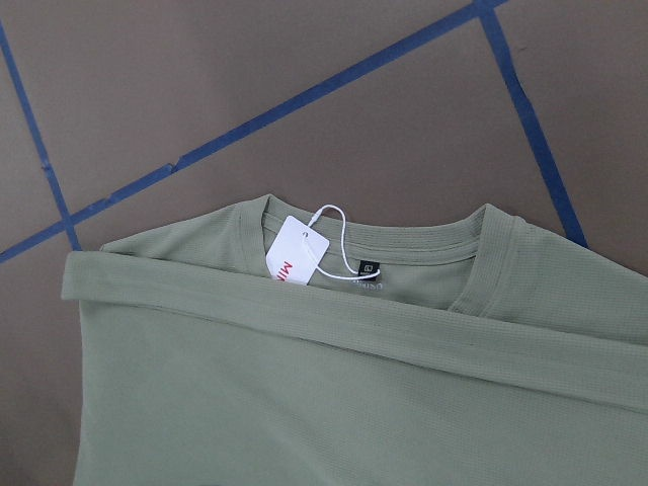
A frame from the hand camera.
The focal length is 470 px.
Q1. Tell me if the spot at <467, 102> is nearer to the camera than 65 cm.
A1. Yep

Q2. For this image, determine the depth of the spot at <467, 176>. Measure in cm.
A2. 31.9 cm

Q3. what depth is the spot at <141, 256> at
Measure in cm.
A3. 40.2 cm

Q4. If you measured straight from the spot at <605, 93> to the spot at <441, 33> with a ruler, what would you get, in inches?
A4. 4.4 in

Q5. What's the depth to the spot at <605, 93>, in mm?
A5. 290 mm

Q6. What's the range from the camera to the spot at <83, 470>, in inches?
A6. 17.0 in

